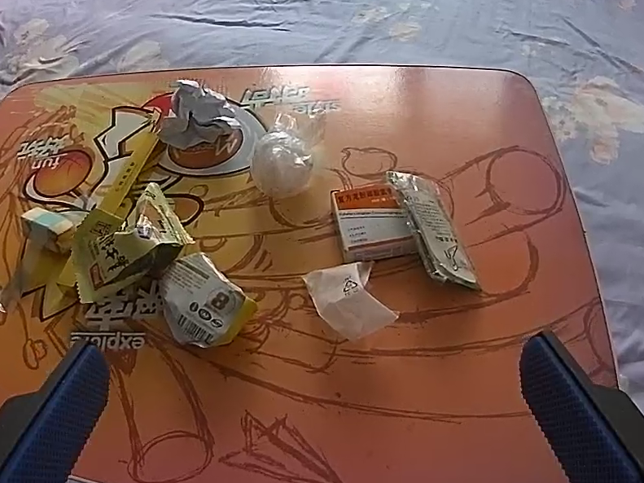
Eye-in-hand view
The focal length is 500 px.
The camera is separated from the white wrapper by 0.269 m.
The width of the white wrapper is 0.031 m.
